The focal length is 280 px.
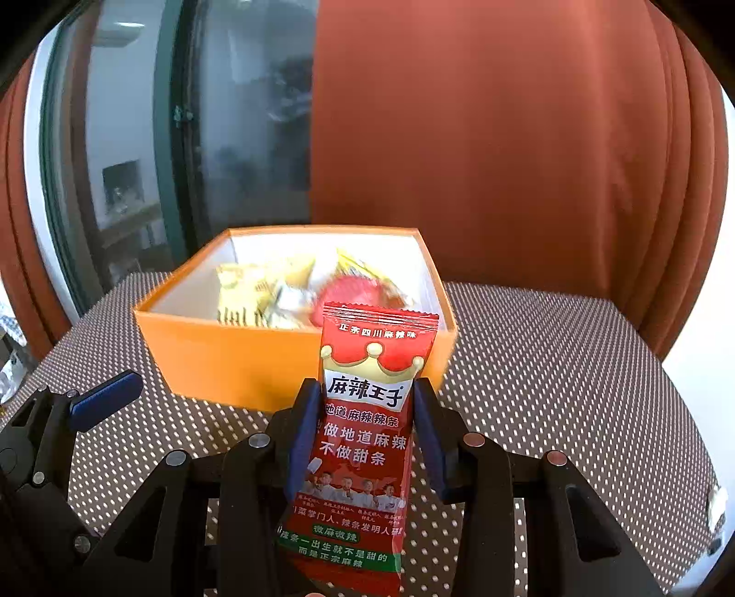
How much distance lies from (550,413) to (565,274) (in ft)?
1.12

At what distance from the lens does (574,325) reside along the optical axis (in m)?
0.41

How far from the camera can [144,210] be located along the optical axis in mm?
696

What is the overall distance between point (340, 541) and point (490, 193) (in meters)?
0.48

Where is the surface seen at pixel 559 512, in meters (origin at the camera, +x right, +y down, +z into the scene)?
(0.047, 0.049, 0.044)

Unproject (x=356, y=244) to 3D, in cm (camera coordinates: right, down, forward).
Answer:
(-1.4, -10.0, 39.8)

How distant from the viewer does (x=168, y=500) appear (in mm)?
47

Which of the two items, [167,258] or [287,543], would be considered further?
[167,258]

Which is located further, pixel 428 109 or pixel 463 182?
pixel 463 182

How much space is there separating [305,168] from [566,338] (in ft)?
2.07

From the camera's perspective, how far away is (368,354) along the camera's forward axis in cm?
12.7

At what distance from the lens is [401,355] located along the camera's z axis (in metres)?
0.13

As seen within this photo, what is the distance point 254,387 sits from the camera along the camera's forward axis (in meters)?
0.24

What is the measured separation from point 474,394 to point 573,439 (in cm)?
13.6

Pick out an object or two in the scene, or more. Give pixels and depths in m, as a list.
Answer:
- orange box [230, 362]: 0.221 m
- red snack packet [367, 413]: 0.111 m
- rust-coloured curtain [506, 160]: 0.361 m

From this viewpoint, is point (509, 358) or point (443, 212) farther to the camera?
point (443, 212)

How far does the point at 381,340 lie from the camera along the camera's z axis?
0.13 m

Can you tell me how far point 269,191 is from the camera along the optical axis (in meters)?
0.61
